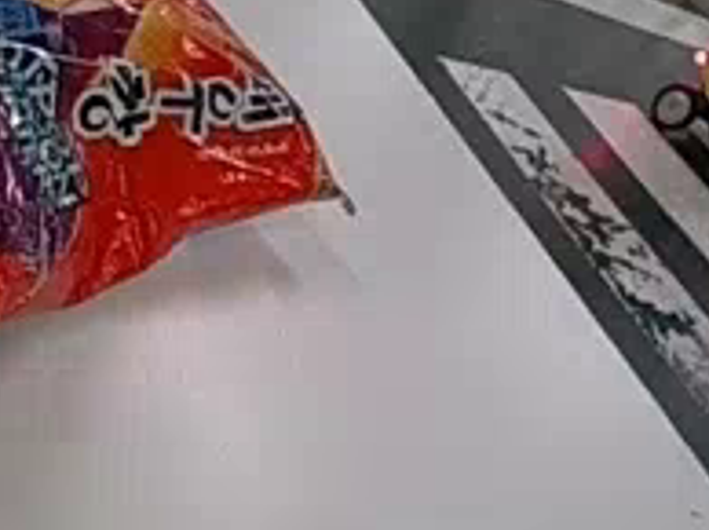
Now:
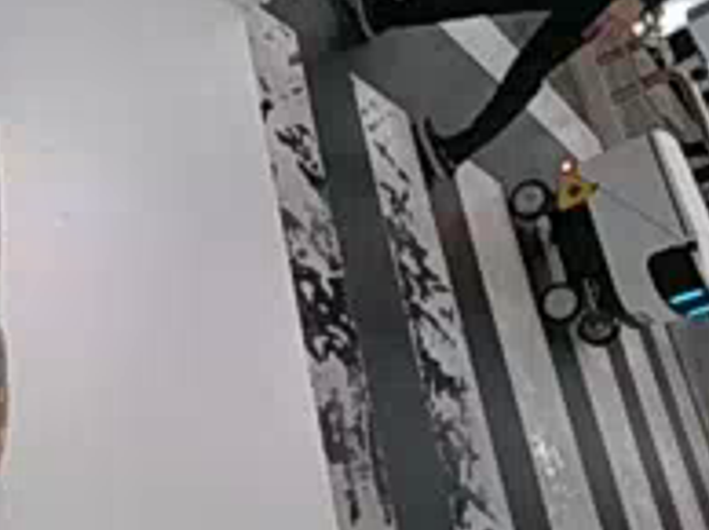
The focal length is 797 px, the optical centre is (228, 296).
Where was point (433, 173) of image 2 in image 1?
[560, 121]
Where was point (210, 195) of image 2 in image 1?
[375, 132]
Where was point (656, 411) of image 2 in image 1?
out of view
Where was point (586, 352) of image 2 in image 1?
out of view
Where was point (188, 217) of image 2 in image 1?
[363, 158]
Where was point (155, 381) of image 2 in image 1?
[405, 330]
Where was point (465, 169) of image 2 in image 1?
[593, 105]
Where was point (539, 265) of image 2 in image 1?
out of view
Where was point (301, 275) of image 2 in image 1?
hidden
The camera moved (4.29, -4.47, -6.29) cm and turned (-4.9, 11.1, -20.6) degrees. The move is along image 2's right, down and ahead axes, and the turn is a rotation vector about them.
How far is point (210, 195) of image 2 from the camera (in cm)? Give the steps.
In image 1: (375, 132)
Lens distortion: small
Without the rotation = (375, 132) rotated by (4.9, -11.1, 20.6) degrees = (283, 101)
Parallax in y = 101 - 195 = -94 px
Pixels from centre = 101 - 296 = -195 px
Depth = (focal length * move down - pixels from centre * move ahead) / parallax = (797 * (-4.47) - (-195) * (-6.29)) / (-94) = (-3562.59 - 1226.55) / (-94) = -4789.14 / (-94) = 50.9 cm
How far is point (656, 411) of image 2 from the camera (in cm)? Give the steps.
In image 1: out of view, so can't triangulate
Estimated depth ~ 450.2 cm
